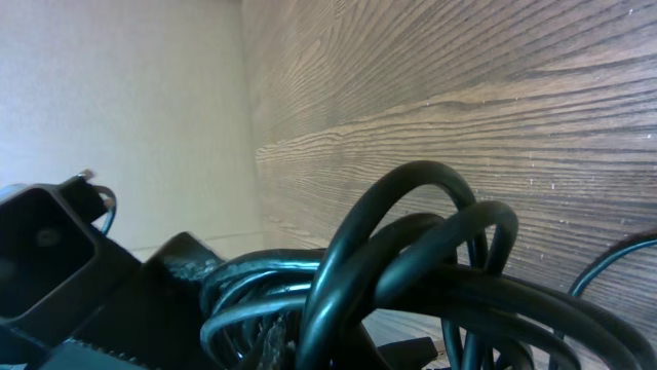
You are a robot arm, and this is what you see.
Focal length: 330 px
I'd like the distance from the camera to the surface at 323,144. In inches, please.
around 18.5 inches
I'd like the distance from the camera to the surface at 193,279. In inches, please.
around 6.0 inches
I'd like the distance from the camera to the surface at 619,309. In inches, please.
around 6.5 inches
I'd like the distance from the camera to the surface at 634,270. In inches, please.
around 6.2 inches
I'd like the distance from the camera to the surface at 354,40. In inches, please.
around 14.4 inches
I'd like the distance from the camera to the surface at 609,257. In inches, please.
around 6.5 inches
